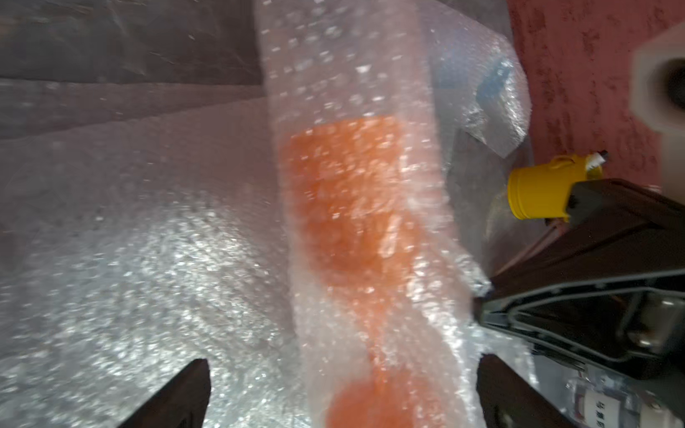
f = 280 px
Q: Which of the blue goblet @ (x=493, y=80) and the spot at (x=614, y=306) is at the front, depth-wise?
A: the spot at (x=614, y=306)
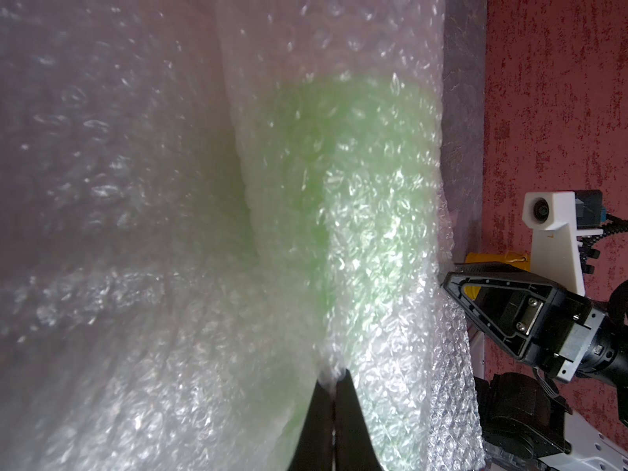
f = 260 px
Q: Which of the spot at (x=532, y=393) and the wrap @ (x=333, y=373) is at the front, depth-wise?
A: the wrap @ (x=333, y=373)
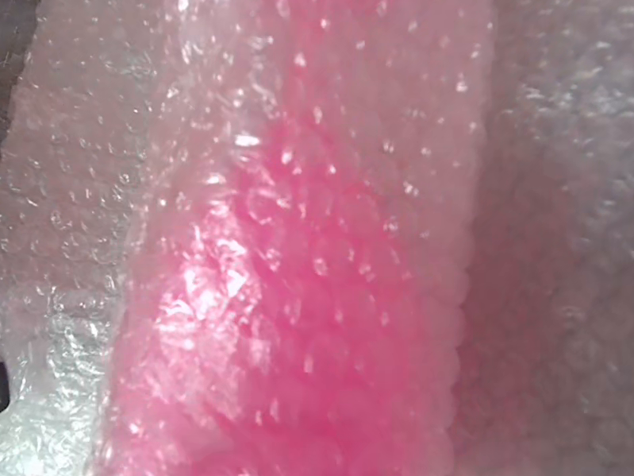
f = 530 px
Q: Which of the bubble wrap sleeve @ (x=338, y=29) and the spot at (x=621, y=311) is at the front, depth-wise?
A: the bubble wrap sleeve @ (x=338, y=29)
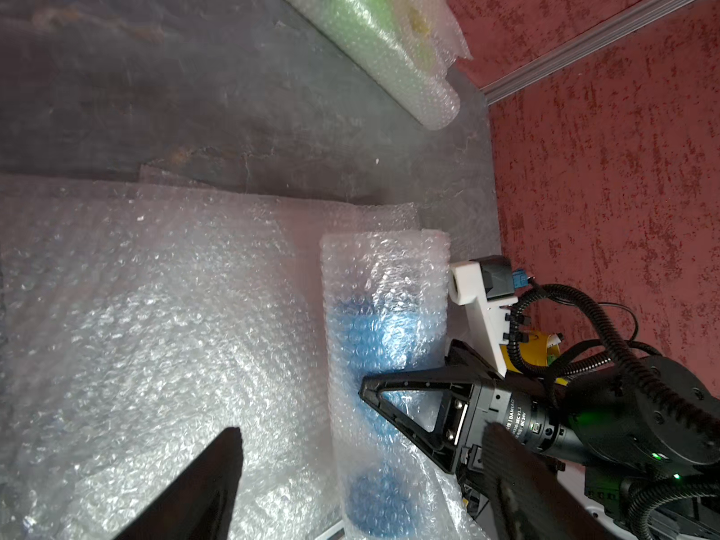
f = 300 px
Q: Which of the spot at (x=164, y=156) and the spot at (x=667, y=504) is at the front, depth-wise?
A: the spot at (x=667, y=504)
